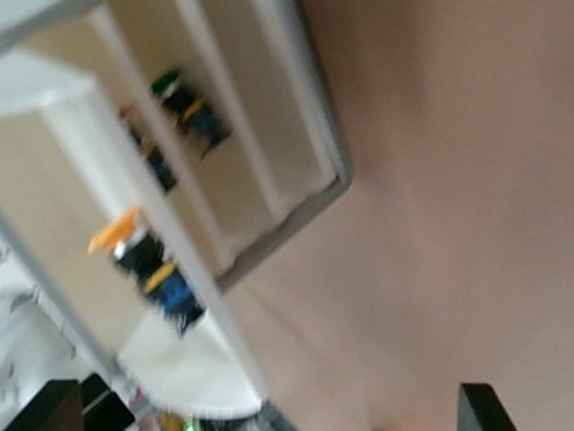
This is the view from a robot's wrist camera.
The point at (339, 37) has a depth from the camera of 509 mm.
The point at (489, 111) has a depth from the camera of 426 mm.
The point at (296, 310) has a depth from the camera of 1019 mm.
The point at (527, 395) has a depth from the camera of 620 mm.
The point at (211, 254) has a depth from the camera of 574 mm.
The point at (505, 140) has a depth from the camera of 432 mm.
